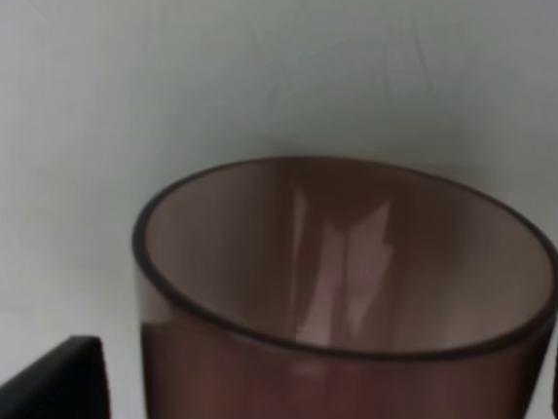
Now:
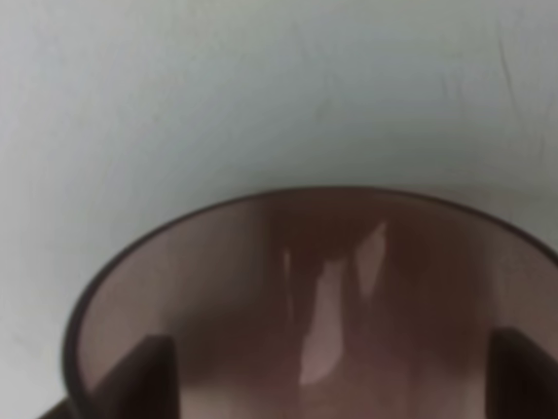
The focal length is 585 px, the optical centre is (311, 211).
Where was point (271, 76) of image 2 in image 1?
[228, 71]
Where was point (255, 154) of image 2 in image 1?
[217, 138]
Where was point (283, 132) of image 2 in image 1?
[240, 118]
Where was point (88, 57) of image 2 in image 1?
[72, 56]
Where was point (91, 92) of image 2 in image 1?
[75, 86]
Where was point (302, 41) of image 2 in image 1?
[253, 41]
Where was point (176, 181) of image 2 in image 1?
[150, 162]
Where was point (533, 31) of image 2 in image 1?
[444, 32]
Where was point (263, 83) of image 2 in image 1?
[221, 77]
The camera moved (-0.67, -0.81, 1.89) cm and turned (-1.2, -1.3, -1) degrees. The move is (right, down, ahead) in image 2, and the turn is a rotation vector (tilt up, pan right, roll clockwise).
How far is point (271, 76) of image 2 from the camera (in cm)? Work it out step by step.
In image 1: (228, 71)
Lens distortion: small
Without the rotation = (228, 71) rotated by (1.2, 1.3, 1) degrees = (244, 57)
Disparity in x = 244 - 271 = -27 px
Pixels from centre = 244 - 311 = -67 px
Depth = (focal length * move right - pixels from centre * move ahead) / disparity = (585 * (-0.67) - (-67) * 1.89) / (-27) = (-391.95 - (-126.63)) / (-27) = -265.32 / (-27) = 9.8 cm
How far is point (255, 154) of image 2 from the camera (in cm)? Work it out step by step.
In image 1: (217, 138)
Lens distortion: small
Without the rotation = (217, 138) rotated by (1.2, 1.3, 1) degrees = (232, 124)
Disparity in y = 124 - 154 = -30 px
Pixels from centre = 124 - 211 = -87 px
Depth = (focal length * move down - pixels from centre * move ahead) / disparity = (585 * (-0.81) - (-87) * 1.89) / (-30) = (-473.85 - (-164.43)) / (-30) = -309.42 / (-30) = 10.3 cm
